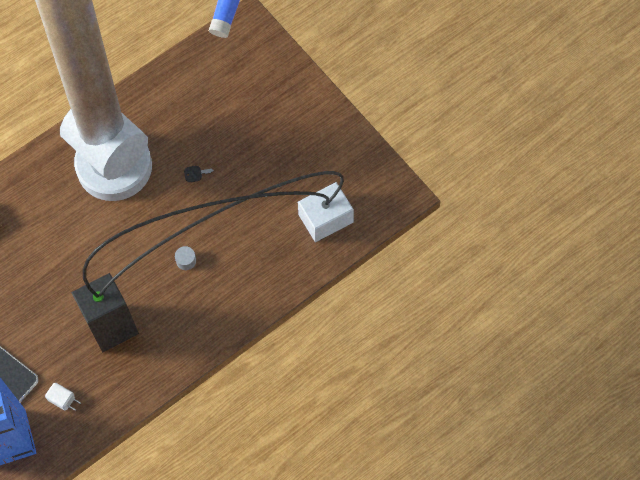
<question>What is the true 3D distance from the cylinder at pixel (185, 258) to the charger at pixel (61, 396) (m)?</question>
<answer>0.29</answer>
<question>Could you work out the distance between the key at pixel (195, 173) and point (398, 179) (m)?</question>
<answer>0.33</answer>
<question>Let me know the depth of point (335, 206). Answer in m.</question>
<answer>2.13</answer>
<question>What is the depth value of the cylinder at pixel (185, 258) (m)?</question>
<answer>2.13</answer>
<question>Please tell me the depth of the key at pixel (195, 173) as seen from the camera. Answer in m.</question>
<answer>2.21</answer>
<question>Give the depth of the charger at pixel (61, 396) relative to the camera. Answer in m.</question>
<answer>2.05</answer>
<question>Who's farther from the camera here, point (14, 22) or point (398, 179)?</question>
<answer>point (14, 22)</answer>
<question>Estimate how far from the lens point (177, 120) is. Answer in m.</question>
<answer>2.25</answer>
